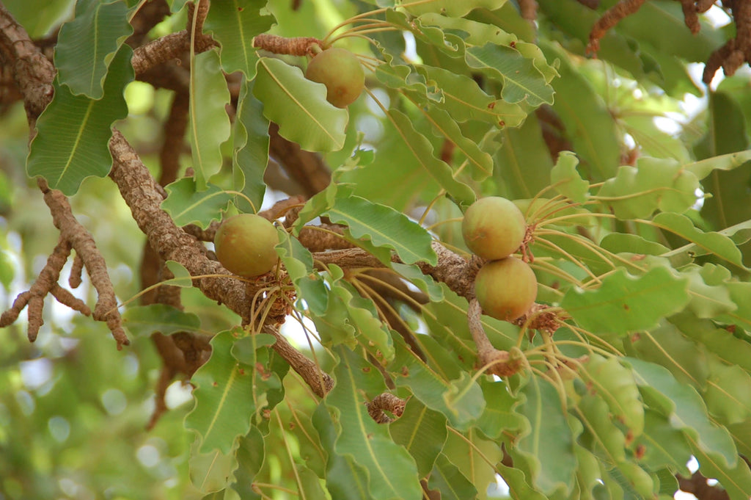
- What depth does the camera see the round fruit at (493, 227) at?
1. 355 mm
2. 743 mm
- 2
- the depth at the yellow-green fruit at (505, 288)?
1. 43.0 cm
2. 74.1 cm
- 2
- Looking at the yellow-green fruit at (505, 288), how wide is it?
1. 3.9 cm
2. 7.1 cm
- 1
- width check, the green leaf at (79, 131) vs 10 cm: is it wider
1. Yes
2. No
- 2
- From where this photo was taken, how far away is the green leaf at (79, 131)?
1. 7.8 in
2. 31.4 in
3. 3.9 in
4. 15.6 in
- 2
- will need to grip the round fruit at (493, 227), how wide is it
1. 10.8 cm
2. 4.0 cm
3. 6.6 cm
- 2
